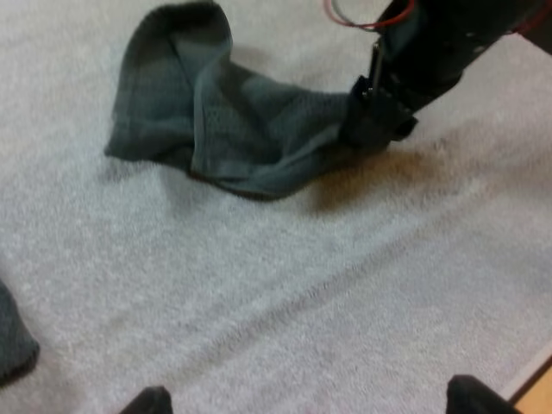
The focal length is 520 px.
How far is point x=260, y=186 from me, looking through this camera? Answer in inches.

Looks like 16.9 in.

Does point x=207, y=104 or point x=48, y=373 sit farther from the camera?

Point x=207, y=104 is further.

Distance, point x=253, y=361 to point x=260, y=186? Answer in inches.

About 5.7 in, straight-line.

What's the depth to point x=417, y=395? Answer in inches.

Roughly 14.0 in from the viewpoint.

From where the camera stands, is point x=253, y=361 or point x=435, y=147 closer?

Point x=253, y=361 is in front.

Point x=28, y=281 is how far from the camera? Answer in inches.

That's 14.1 in.

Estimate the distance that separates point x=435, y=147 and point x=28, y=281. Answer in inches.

14.1 in

